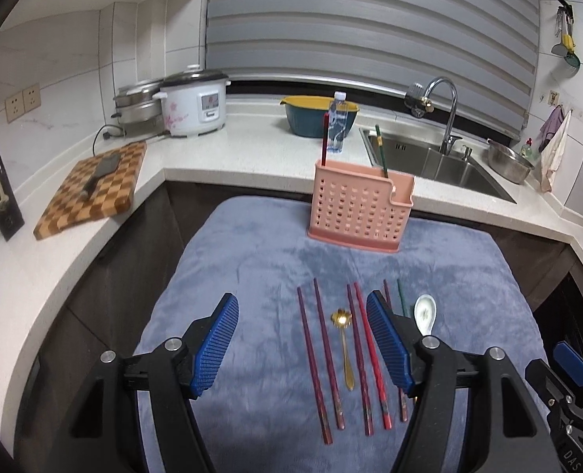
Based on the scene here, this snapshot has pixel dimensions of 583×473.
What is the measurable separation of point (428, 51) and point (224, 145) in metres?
0.965

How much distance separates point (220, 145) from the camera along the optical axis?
0.697 metres

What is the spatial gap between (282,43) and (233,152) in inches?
24.58

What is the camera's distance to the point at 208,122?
74.1 centimetres

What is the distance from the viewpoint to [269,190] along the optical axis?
23.16 inches

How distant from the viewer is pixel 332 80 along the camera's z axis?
2.932 feet

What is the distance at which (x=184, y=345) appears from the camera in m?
0.073

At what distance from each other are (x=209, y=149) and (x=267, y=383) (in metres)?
0.645

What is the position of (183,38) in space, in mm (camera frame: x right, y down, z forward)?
(-520, -920, 772)

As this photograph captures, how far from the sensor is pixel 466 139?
2.961 feet

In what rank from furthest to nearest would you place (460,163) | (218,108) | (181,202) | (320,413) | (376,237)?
(460,163) → (218,108) → (181,202) → (376,237) → (320,413)

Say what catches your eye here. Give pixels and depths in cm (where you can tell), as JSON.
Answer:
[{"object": "pink perforated holder", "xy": [360, 207], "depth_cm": 42.0}, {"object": "gold spoon", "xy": [341, 318], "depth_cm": 32.5}, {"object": "rice cooker", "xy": [193, 105], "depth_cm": 66.6}, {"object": "water bottle", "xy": [337, 124]}, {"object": "blue cloth", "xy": [260, 259], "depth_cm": 42.4}, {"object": "checkered cutting board", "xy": [94, 187], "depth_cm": 43.9}]

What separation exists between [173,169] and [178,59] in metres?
0.756

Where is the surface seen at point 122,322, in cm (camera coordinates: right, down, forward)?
(-42.5, 21.6, 47.6)

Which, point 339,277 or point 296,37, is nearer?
point 339,277

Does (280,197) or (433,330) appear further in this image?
(280,197)

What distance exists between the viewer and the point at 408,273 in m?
0.402

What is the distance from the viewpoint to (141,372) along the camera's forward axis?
64mm
